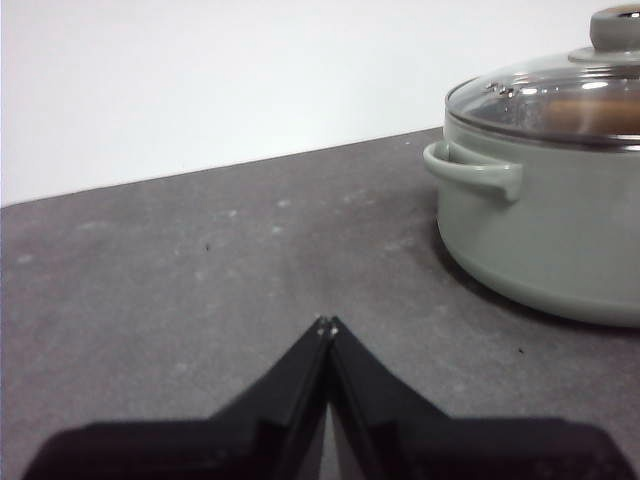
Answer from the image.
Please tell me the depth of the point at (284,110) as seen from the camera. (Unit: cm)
72.8 cm
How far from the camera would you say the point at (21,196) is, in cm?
69.4 cm
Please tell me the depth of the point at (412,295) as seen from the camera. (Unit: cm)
37.7 cm
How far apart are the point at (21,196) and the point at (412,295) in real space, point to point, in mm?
633 mm
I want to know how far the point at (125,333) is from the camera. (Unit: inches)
14.9 in
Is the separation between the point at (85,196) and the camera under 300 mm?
no
